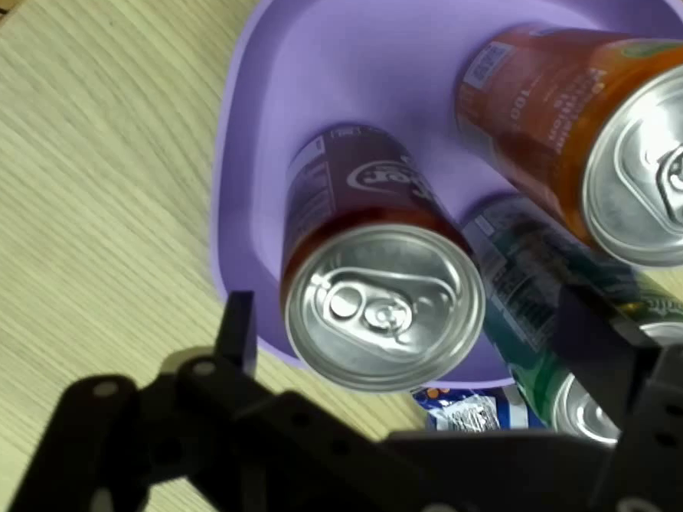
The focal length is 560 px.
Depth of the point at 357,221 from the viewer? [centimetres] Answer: 14.5
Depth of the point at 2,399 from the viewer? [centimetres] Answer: 28.4
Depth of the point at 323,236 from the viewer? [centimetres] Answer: 14.6
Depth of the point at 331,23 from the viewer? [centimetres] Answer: 21.7
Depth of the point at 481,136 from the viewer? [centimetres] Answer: 20.8
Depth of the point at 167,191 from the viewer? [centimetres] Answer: 24.3
